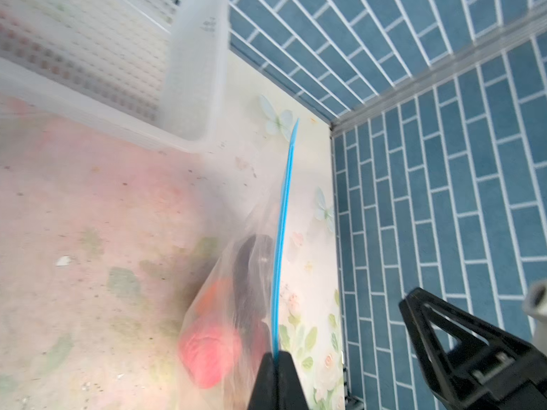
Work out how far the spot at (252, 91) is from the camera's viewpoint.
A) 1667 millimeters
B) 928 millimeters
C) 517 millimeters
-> C
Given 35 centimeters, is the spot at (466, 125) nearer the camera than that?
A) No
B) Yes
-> A
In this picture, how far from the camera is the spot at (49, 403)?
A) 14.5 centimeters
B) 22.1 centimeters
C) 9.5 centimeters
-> B
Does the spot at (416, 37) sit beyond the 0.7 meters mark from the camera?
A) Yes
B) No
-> B
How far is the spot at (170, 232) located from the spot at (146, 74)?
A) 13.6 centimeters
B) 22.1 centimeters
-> B
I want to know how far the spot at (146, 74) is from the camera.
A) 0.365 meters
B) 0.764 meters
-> A
